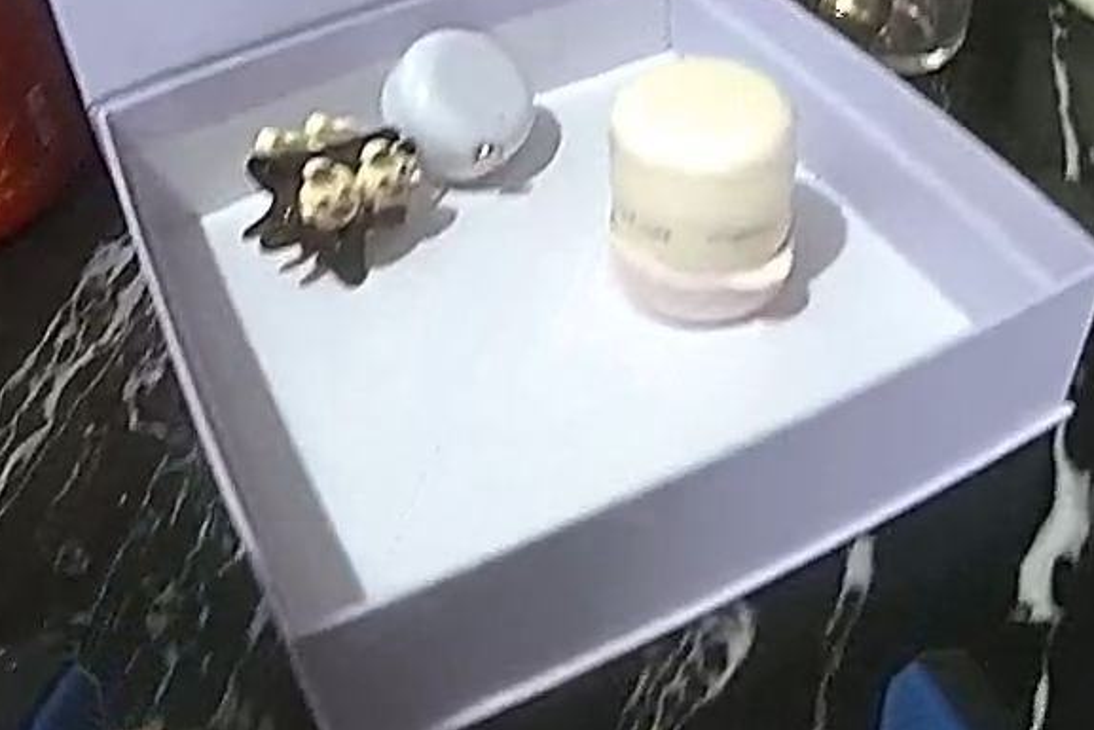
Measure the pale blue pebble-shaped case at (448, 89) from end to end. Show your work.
True size ≈ 5.2 cm
Opposite edges: (413, 44), (507, 165)
Size in pixels = sqrt((507 - 413)^2 + (165 - 44)^2) = 153 px
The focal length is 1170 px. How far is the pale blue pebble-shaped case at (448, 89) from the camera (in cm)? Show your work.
Distance = focal length * true size / size in pixels = 1170 * 5.2 / 153 = 39.8 cm
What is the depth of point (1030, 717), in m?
0.248
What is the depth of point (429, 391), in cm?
34.0
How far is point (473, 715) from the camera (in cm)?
26.7
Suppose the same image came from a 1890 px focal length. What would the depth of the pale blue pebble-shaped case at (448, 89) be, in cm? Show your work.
Distance = focal length * true size / size in pixels = 1890 * 5.2 / 153 = 64.2 cm
